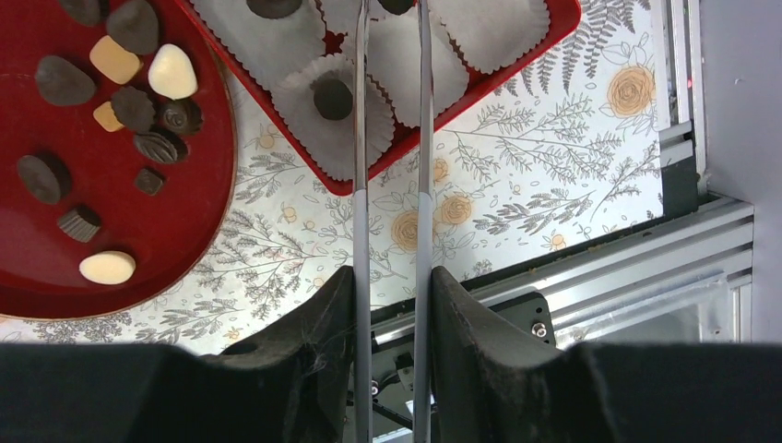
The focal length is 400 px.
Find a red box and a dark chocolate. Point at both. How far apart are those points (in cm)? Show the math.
Red box: at (406, 145), depth ≈ 29.1 cm
Dark chocolate: at (66, 85), depth ≈ 26.7 cm
Gap in the image plane ≈ 23.3 cm
Depth gap = 29.1 − 26.7 = 2.4 cm
Total distance = √(gap in the image plane² + depth gap²) = √(23.3² + 2.4²) = 23.4 cm
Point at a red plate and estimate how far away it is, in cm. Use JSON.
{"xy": [161, 226], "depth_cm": 32.5}
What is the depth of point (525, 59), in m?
0.28
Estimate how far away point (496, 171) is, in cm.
34.3
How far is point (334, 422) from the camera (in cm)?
10.6
